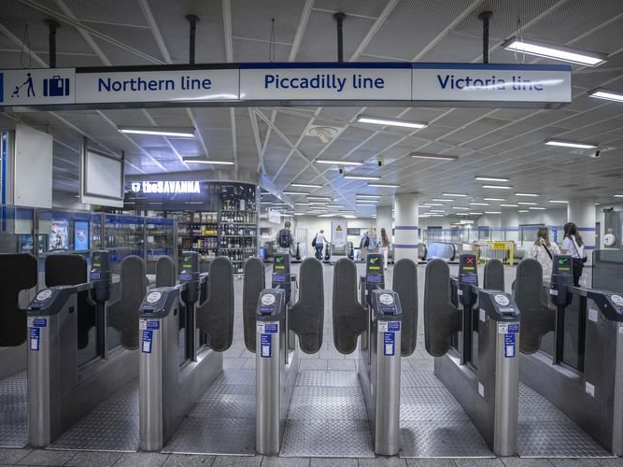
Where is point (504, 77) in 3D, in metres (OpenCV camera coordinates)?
(1.49, -1.21, 2.70)

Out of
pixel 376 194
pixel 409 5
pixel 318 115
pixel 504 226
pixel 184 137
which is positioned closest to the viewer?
pixel 409 5

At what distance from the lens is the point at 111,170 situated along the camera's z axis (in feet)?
25.8

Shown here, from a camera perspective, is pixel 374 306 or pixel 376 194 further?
pixel 376 194

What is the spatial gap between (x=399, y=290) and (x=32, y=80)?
3.58 m

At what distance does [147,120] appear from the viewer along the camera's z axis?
6332mm

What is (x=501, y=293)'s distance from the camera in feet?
8.38

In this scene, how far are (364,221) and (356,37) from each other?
31.6 m

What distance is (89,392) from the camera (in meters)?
2.95

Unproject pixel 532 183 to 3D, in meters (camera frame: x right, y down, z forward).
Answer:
(7.90, -1.78, 12.47)

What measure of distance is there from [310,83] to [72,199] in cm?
1850

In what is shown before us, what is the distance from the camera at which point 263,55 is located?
4.15 m

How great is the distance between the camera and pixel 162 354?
2497 mm

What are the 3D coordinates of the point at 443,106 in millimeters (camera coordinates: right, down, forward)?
(1062, -1024, 2837)

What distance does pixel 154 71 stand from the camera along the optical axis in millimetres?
2846

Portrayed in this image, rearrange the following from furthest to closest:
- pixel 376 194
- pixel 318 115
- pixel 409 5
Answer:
pixel 376 194
pixel 318 115
pixel 409 5

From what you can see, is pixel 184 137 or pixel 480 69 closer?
pixel 480 69

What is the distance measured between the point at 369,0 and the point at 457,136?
4.58 metres

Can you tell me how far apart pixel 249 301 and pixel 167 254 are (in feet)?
19.1

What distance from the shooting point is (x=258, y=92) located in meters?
2.84

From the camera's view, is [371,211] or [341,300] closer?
[341,300]

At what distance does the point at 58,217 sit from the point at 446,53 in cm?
537

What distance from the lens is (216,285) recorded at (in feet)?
11.7
